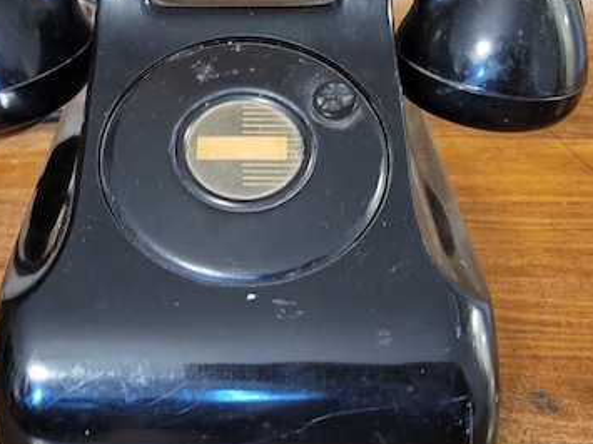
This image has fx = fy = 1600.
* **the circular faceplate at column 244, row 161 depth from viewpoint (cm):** 52.4
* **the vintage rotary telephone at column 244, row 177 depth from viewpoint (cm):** 52.1
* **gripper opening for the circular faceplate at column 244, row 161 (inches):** 3.7
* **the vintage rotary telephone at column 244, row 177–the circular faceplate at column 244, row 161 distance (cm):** 0.7
